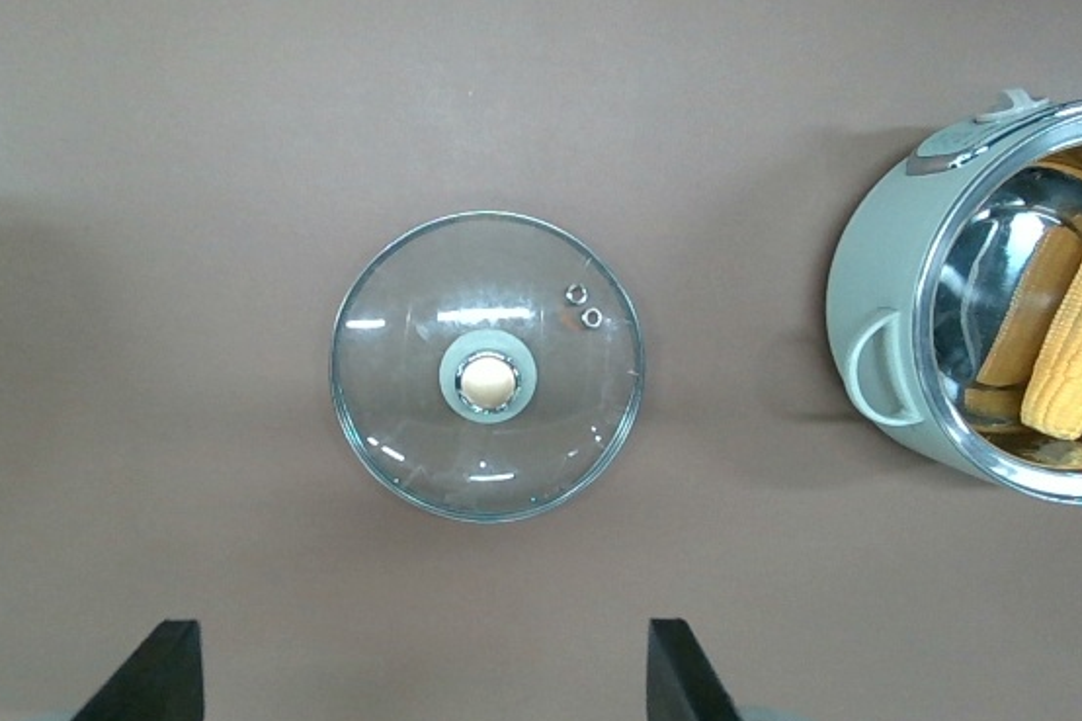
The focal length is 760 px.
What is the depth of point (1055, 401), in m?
0.495
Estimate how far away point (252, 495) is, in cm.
59.6
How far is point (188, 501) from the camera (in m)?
0.597
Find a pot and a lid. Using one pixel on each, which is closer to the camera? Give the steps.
Pot: at (879, 294), depth ≈ 47.7 cm
Lid: at (487, 366), depth ≈ 52.9 cm
Depths: 47.7 < 52.9
Closer: pot
